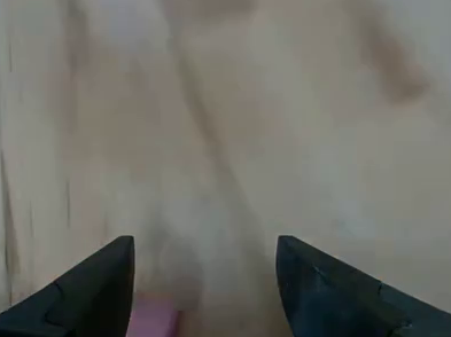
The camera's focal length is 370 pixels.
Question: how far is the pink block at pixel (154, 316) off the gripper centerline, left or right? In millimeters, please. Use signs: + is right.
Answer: -17

